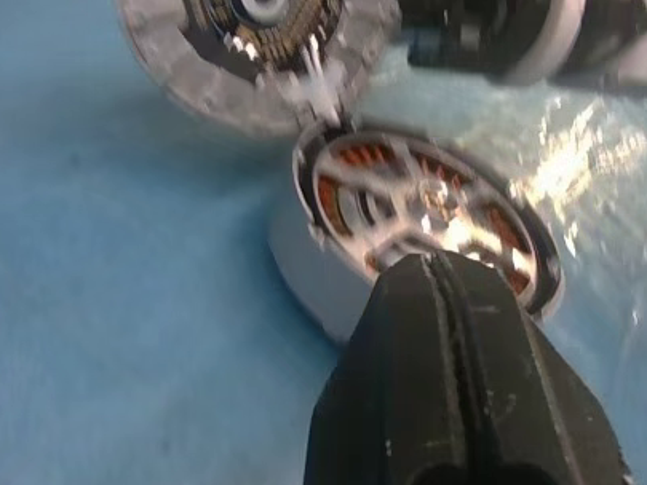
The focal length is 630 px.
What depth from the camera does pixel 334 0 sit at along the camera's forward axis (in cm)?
21.6

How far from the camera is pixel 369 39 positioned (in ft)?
0.721

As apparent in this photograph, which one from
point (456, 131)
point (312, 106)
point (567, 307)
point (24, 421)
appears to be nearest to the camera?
point (24, 421)

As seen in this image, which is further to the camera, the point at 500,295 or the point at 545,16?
the point at 545,16

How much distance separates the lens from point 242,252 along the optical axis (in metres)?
0.225

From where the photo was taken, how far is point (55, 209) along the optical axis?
20.8 centimetres

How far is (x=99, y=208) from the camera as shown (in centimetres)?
21.5

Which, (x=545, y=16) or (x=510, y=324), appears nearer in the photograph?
(x=510, y=324)

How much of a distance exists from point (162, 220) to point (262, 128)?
48mm

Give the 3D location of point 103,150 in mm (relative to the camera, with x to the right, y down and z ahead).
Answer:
(-81, -34, 236)

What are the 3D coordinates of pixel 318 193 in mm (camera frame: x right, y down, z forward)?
(-1, -15, 199)

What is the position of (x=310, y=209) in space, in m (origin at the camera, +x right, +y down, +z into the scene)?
(-0.004, -0.010, 0.190)

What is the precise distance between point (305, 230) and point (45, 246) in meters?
0.081

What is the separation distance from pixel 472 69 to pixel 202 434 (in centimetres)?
17.4

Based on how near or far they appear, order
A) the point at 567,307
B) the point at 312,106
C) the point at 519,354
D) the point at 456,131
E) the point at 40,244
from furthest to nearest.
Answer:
the point at 456,131 → the point at 567,307 → the point at 312,106 → the point at 40,244 → the point at 519,354

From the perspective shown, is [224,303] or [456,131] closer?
[224,303]

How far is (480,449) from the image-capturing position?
6.1 centimetres

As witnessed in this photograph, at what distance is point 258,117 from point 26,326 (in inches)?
3.90

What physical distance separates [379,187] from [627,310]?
15.9 cm

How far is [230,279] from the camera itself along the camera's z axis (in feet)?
0.702

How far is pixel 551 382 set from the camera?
0.068 m

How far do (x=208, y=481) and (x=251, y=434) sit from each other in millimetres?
18

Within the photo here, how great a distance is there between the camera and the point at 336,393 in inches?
2.91
